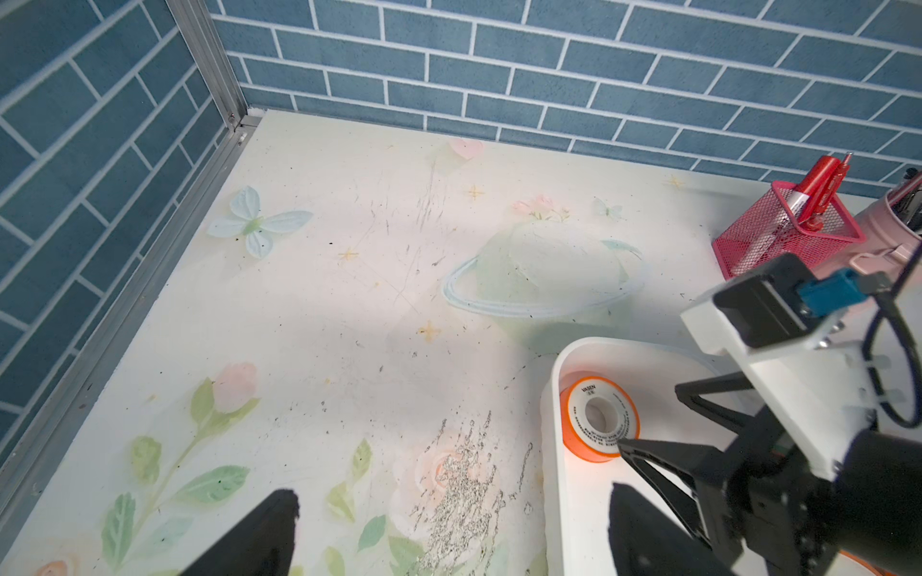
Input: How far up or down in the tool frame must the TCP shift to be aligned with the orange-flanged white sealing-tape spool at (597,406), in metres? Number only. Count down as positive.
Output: 0.120
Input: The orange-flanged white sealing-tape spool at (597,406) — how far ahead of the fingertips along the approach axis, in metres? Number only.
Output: 0.160
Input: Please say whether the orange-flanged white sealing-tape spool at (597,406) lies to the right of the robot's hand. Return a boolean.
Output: True
